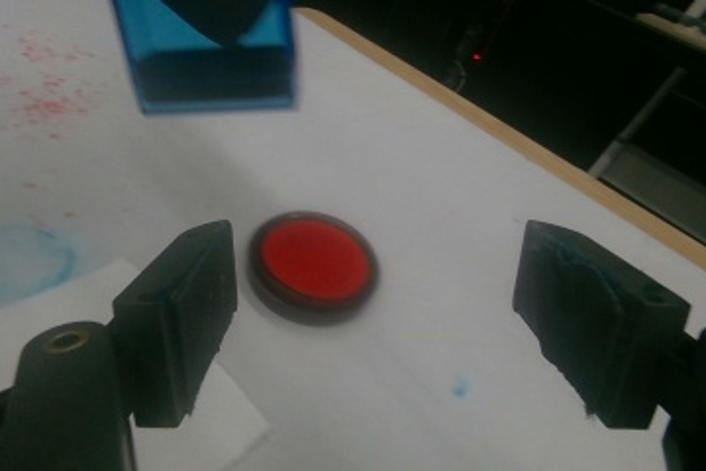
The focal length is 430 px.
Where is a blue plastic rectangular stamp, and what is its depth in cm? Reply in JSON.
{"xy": [208, 48], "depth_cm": 11.6}
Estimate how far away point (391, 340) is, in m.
0.209
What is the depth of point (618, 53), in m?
1.334
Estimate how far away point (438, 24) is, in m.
1.530
